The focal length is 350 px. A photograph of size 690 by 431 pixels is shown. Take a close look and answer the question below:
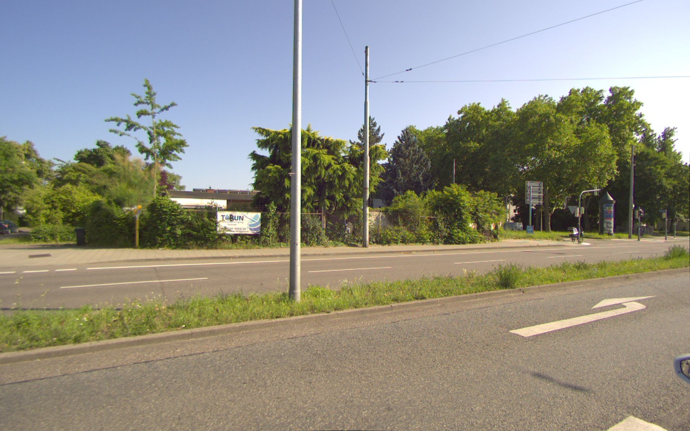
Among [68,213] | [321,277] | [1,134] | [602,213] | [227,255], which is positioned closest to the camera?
[321,277]

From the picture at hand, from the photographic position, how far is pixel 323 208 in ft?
67.2

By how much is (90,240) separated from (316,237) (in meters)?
11.5

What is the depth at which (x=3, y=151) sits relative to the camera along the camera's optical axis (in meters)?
41.4

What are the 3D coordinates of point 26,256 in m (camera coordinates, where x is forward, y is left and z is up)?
(13.04, 11.85, -1.36)

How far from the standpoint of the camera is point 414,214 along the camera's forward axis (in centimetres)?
2951

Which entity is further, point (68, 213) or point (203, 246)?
point (68, 213)

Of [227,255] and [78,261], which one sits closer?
[78,261]

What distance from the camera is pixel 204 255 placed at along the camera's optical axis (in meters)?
14.3

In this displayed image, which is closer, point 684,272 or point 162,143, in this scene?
point 684,272

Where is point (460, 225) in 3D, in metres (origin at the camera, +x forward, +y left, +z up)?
(24.30, -7.77, -0.50)

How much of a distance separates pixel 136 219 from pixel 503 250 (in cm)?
1902

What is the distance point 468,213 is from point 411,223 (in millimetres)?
5391

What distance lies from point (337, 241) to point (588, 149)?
41.5 meters

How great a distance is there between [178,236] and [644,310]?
16.6m

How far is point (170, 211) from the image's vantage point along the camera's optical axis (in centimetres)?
1633

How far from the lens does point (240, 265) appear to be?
38.4 feet

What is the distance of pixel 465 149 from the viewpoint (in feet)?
207

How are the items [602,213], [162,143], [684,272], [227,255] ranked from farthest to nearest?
1. [602,213]
2. [162,143]
3. [227,255]
4. [684,272]

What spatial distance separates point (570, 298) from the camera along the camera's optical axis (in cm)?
701

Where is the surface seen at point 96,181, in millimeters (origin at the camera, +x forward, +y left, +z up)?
(32934, 23397, 3259)

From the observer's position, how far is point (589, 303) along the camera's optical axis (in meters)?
6.57

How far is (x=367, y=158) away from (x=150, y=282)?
14.5 metres
